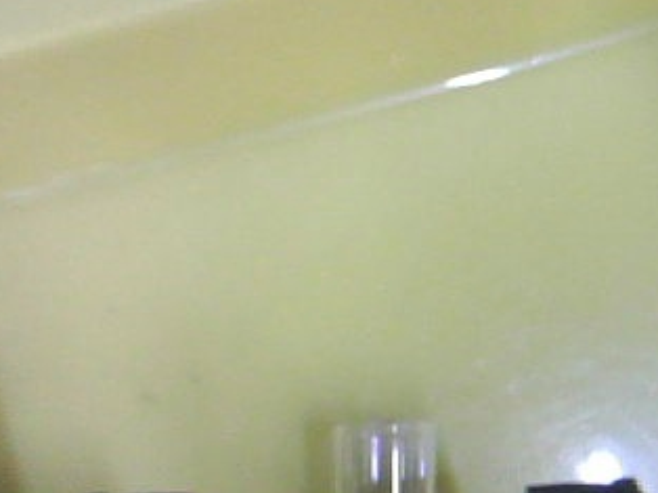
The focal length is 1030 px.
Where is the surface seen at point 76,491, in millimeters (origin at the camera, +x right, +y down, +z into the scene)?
(-42, 41, 173)

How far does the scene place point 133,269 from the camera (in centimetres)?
18.1

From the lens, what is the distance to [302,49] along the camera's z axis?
171mm

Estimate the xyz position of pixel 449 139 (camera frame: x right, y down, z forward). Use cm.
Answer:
(2.2, -1.9, 18.8)

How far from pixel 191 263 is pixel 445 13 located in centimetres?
6.1

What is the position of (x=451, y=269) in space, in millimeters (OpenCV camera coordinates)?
(22, 4, 183)

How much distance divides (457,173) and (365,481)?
0.057 meters

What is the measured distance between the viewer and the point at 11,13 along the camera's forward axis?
0.155 meters

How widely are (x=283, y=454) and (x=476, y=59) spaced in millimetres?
78

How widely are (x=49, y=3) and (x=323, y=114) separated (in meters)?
0.052

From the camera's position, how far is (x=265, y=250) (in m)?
0.183

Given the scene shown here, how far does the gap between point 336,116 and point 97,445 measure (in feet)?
0.233

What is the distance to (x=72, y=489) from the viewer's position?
0.566 feet

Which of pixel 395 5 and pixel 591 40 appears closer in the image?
pixel 395 5

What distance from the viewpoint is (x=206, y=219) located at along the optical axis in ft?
0.601

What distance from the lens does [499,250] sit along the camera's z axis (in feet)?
0.605

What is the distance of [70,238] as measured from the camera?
0.181 m

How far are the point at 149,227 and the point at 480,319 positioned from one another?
0.060m

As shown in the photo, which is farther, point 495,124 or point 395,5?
point 495,124

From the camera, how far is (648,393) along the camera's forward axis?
180 mm
